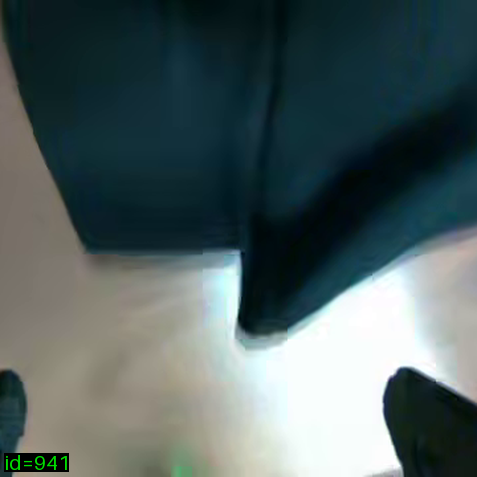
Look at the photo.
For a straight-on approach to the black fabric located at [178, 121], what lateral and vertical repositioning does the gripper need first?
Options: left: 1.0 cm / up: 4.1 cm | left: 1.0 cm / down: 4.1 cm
left: 1.0 cm / up: 4.1 cm
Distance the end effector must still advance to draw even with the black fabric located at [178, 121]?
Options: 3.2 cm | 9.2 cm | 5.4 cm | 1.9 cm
9.2 cm
